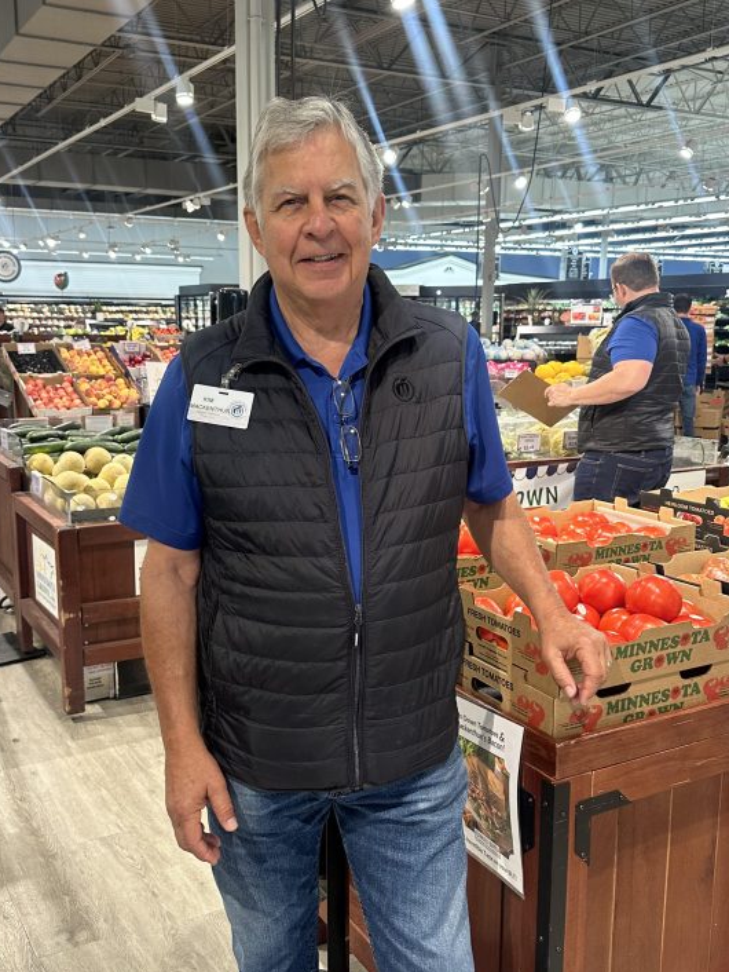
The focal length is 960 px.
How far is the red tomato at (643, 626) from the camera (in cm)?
168.9
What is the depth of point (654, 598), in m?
1.812
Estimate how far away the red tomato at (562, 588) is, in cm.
188.4
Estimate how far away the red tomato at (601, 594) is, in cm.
186.4
